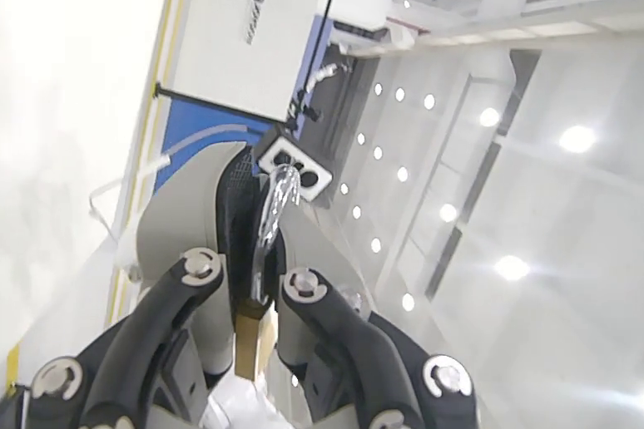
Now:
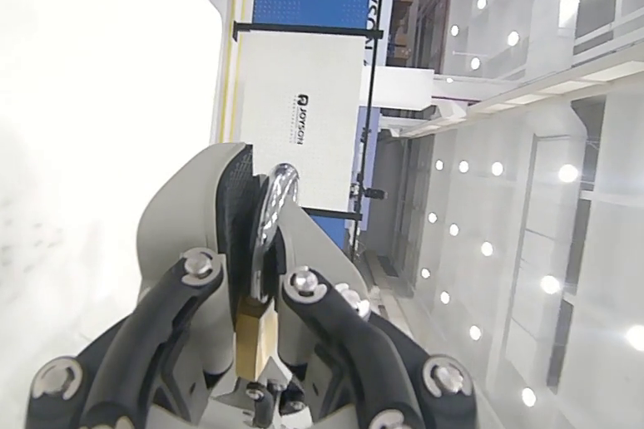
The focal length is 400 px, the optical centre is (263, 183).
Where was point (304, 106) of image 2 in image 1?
[259, 3]
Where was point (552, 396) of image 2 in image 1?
[426, 303]
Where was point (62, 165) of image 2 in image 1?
out of view
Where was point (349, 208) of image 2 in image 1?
[287, 116]
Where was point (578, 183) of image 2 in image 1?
[495, 127]
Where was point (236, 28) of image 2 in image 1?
out of view
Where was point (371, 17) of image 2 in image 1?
out of view
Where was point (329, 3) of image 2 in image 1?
out of view
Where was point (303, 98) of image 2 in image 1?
out of view
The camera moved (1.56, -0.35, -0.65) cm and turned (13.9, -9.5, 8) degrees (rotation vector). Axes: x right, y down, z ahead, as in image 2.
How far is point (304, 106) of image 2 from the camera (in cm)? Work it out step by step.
In image 1: (259, 3)
Lens distortion: small
Corrected for the turn = (259, 3) rotated by (-13.9, 9.5, -8) degrees = (307, 107)
Parallax in x = 307 - 304 = 3 px, too small to triangulate
Depth by eye: about 313.1 cm
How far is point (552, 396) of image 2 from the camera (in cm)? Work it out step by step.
In image 1: (426, 303)
Lens distortion: too large to triangulate
Depth by eye: about 433.8 cm
